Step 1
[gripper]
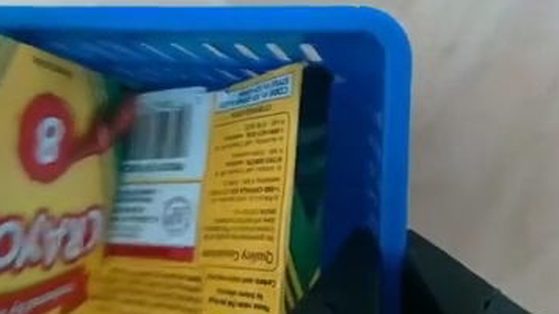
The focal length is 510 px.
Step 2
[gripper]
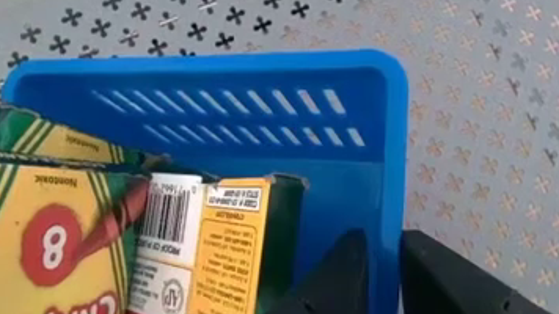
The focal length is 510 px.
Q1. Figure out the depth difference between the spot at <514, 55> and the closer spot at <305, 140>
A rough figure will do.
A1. 0.04 meters

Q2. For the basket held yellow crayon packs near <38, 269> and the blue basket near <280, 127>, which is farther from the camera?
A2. the blue basket

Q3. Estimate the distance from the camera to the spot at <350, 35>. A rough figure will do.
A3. 0.19 meters

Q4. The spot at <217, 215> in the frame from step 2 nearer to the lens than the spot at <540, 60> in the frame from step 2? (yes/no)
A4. yes

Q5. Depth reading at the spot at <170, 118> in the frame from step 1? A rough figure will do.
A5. 0.13 meters

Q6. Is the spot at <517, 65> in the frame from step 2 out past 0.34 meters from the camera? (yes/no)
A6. no

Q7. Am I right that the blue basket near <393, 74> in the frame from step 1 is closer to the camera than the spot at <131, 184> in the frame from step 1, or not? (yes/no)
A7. yes

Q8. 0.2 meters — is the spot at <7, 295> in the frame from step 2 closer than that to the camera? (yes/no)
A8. yes

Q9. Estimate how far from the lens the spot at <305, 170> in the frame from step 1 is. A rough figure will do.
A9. 0.10 meters

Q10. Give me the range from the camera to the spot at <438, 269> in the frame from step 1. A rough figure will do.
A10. 0.08 meters

